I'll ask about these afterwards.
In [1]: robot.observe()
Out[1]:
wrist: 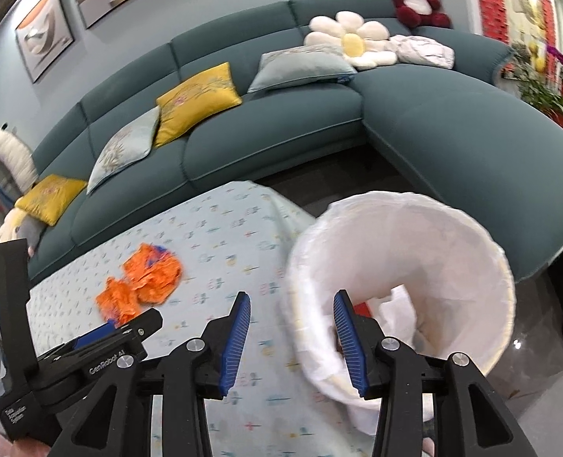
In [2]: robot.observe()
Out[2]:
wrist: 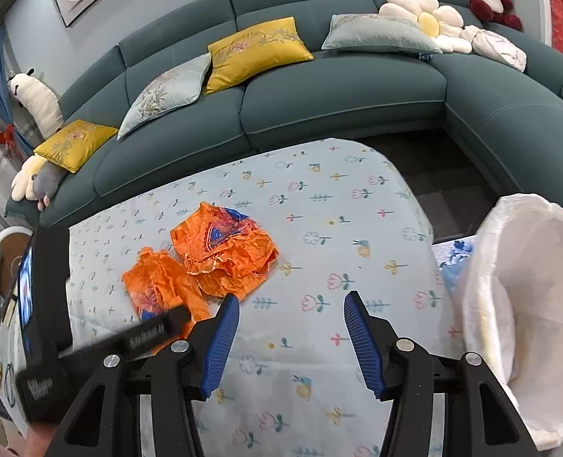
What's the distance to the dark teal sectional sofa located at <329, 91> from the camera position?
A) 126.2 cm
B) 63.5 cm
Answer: B)
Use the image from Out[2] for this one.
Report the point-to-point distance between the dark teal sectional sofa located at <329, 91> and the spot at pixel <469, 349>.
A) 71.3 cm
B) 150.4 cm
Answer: A)
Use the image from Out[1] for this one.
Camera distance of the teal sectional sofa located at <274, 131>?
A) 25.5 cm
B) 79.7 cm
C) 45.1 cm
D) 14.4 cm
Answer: B)
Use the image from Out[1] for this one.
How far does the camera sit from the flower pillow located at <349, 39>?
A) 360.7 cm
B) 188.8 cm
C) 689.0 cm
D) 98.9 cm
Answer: D)
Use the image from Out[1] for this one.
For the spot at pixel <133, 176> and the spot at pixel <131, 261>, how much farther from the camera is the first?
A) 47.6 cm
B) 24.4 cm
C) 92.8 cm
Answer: A)
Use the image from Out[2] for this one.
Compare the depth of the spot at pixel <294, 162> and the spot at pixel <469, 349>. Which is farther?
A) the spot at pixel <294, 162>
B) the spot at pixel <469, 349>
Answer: A)
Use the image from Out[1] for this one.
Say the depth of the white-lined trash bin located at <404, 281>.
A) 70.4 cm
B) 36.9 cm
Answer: B)
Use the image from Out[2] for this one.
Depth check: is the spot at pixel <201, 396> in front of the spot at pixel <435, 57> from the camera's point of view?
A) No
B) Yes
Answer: B)
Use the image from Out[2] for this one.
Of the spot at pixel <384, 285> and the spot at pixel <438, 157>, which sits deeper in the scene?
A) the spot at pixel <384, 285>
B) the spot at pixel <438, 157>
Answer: B)
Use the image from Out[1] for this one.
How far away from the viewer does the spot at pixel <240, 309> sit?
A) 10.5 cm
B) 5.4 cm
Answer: A)
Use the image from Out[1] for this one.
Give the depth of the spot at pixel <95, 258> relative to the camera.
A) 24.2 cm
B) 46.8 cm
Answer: B)
